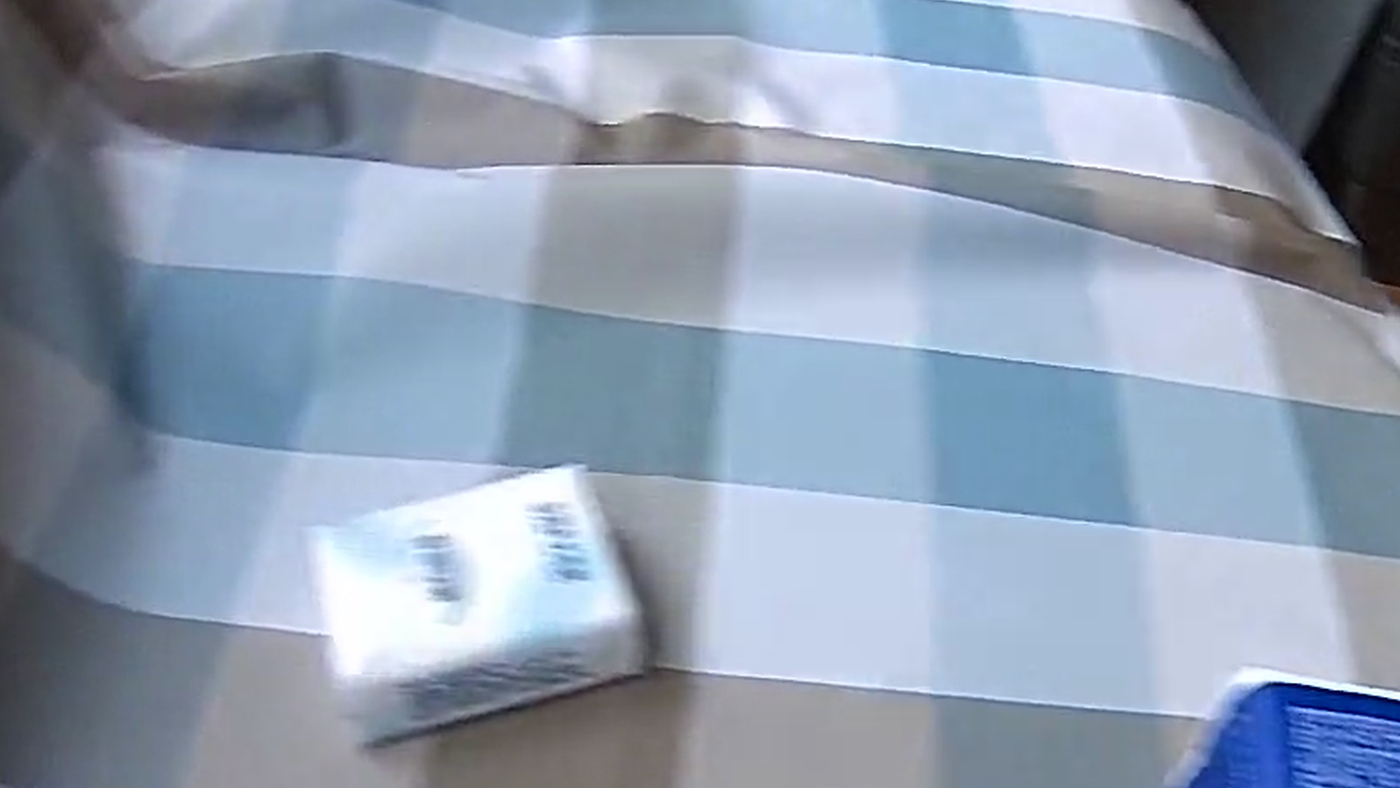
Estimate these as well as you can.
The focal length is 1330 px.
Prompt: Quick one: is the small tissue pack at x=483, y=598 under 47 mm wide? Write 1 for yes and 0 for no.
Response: 0

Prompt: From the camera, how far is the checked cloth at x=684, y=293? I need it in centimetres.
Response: Approx. 40.4 cm.

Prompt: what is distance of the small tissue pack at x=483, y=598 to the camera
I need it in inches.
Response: Approx. 12.2 in.

